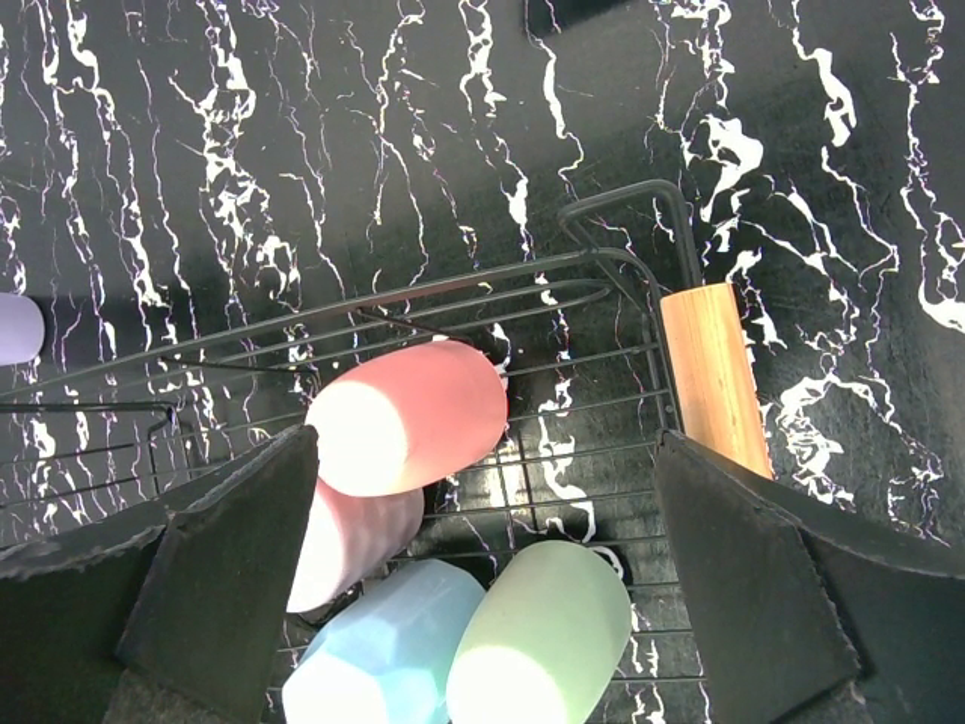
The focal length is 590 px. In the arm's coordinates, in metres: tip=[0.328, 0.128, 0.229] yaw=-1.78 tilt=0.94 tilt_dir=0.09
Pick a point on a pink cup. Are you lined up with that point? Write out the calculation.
Pink cup: at (416, 414)
Where the gripper would land if it went straight down: (618, 404)
Error right in the picture: about -0.070 m
Error up in the picture: about 0.001 m
Picture right, in the arm's axes = (cos(yaw), sin(yaw)) = (cos(-1.78), sin(-1.78)) = (-0.208, -0.978)
Picture up, in the arm's axes = (-sin(yaw), cos(yaw)) = (0.978, -0.208)
Move = error right * picture right + error up * picture up = -0.070 * (-0.208, -0.978) + 0.001 * (0.978, -0.208) = (0.016, 0.068) m
Target = tip + move = (0.328, 0.128) + (0.016, 0.068) = (0.344, 0.196) m
Distance to move = sqrt(0.016^2 + 0.068^2) = 0.070 m
Lined up (within 0.02 m)? 0.070 >= 0.02, so no
